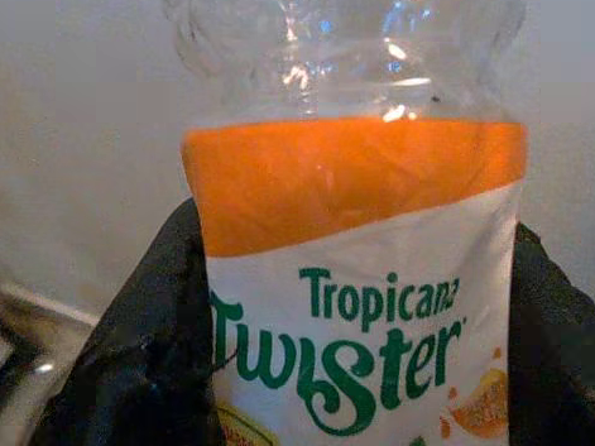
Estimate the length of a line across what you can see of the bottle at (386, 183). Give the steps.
Actual span ≈ 4.1 cm
Opposite edges: (190, 183), (519, 183)
Span in pixels = 519 - 190 = 329 px
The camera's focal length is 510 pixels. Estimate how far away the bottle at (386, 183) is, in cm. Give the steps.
Distance = focal length * actual span / span in pixels = 510 * 4.1 / 329 = 6.4 cm
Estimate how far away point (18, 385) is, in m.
0.821
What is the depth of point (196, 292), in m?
0.070
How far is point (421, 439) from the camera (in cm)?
6.2
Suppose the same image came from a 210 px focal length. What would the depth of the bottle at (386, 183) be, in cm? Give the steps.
Distance = focal length * actual span / span in pixels = 210 * 4.1 / 329 = 2.6 cm
